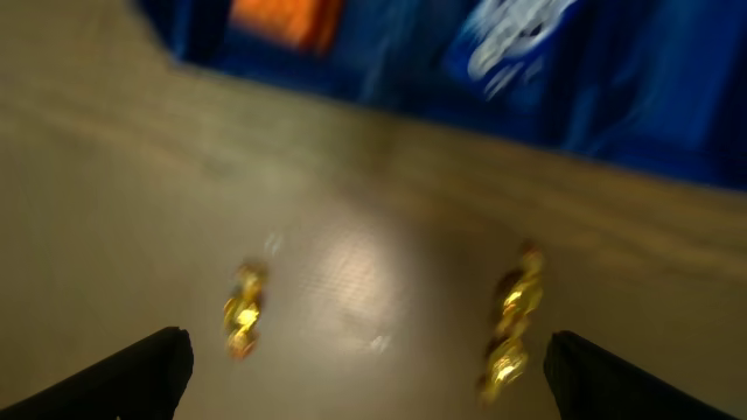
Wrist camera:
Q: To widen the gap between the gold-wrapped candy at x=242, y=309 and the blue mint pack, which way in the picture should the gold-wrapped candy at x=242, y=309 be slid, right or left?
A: left
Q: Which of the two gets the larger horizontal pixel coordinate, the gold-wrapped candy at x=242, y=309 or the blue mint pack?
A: the blue mint pack
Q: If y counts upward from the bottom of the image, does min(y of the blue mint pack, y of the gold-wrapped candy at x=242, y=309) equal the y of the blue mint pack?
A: no
